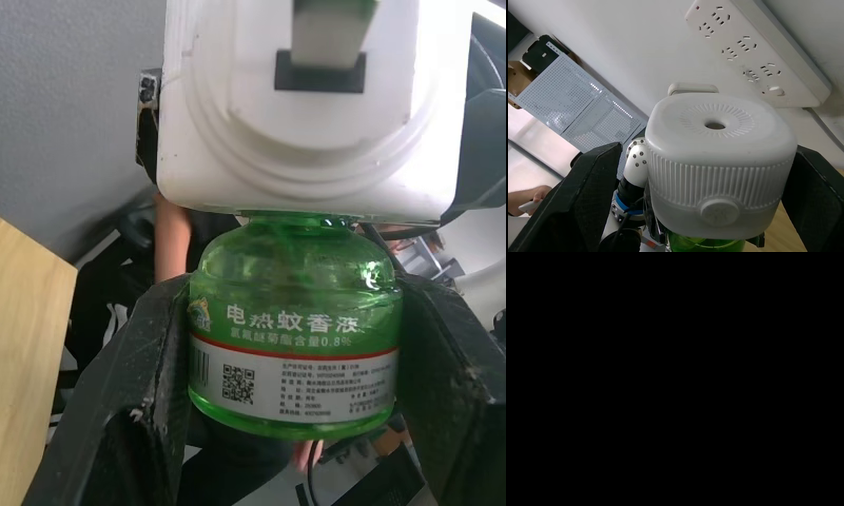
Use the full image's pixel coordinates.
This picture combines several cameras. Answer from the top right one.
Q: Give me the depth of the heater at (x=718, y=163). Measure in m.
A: Approx. 0.066 metres.
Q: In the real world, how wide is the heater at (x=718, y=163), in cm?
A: Approx. 5.2 centimetres.
